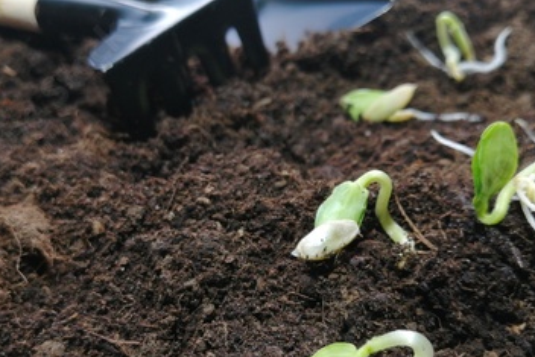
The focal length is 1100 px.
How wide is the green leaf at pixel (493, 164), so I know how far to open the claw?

0.9 centimetres

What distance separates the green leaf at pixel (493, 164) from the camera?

22.9 centimetres

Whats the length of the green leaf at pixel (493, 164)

2.0 centimetres

